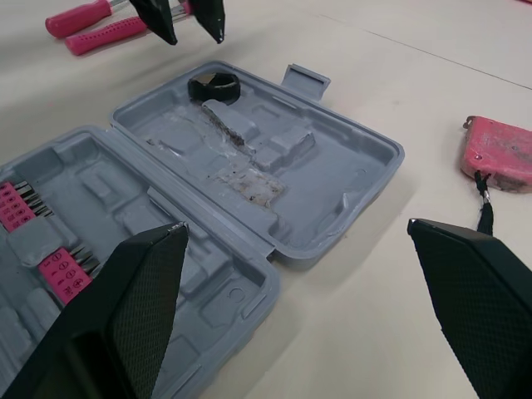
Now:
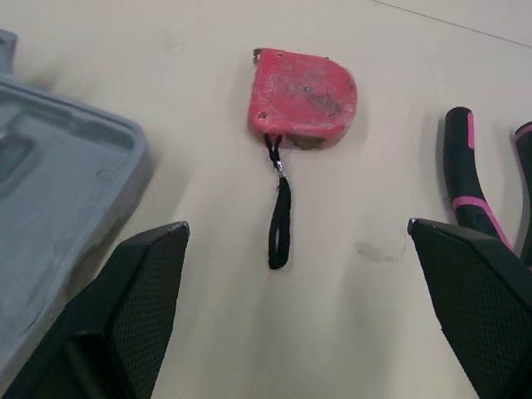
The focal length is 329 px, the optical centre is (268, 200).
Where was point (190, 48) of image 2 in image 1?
[412, 108]
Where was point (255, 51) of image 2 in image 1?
[469, 117]
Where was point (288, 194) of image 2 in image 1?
[491, 215]
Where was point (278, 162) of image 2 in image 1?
[485, 191]
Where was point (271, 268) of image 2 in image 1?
hidden
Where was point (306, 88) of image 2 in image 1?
[513, 147]
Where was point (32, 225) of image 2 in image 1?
[316, 188]
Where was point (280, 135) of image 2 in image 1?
[489, 174]
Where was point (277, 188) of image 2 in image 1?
[480, 210]
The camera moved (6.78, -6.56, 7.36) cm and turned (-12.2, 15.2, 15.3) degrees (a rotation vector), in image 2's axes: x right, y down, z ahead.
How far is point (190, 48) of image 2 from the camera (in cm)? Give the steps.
Match in image 1: (412, 108)
Lens distortion: small
Without the rotation = (412, 108) rotated by (12.2, -15.2, -15.3) degrees = (287, 11)
Disparity in x = 287 − 190 = 97 px
Pixels from centre = 287 − 268 = 19 px
Depth = (focal length × move right − pixels from centre × move ahead) / disparity = (329 × 6.78 − 19 × 7.36) / 97 = (2230.62 − 139.84) / 97 = 2090.78 / 97 = 21.6 cm
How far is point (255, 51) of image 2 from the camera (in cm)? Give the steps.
Match in image 1: (469, 117)
Lens distortion: small
Without the rotation = (469, 117) rotated by (12.2, -15.2, -15.3) degrees = (340, 12)
Disparity in x = 340 − 255 = 85 px
Pixels from centre = 340 − 268 = 72 px
Depth = (focal length × move right − pixels from centre × move ahead) / disparity = (329 × 6.78 − 72 × 7.36) / 85 = (2230.62 − 529.92) / 85 = 1700.7 / 85 = 20.0 cm
